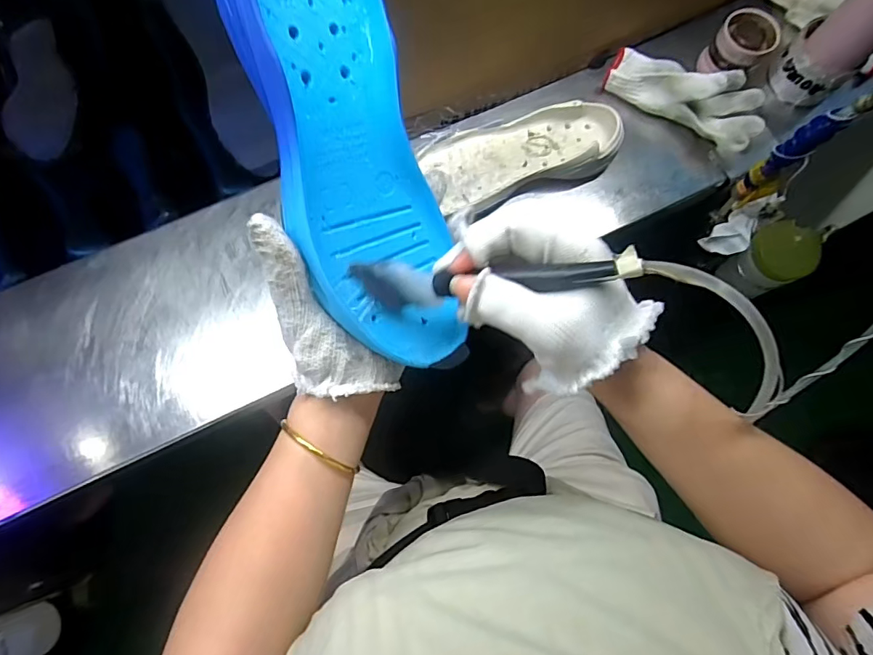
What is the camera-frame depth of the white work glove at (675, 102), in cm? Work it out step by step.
Edges: (619, 51), (764, 130)
Actual span parallel to the image plane ≈ 20.2 cm
Apparent span = √((764 - 619)² + (130 - 51)²) = 165 px
Focal length ≈ 480 px
Distance from the camera = focal length × actual span / apparent span = 480 × 20.2 / 165 = 58.8 cm
